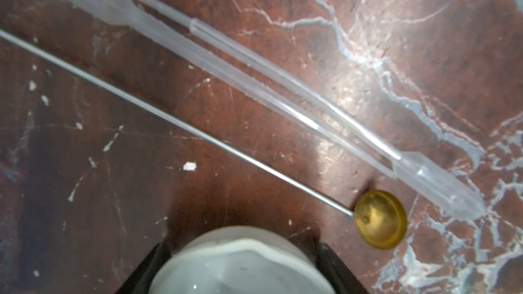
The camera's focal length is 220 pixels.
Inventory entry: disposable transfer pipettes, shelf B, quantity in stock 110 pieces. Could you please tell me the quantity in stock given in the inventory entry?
The inventory entry gives a quantity of 110 pieces in stock.
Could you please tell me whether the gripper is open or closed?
The gripper's dark jaws are partly open, with something between them.
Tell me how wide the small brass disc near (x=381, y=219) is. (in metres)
0.019 m
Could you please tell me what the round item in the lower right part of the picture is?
It is a small brass-coloured round piece, like a tiny spoon bowl or disc, at the end of a thin metal rod.
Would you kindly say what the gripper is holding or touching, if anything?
It appears to be holding a smooth, rounded white object.
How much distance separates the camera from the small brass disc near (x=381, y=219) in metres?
0.082 m
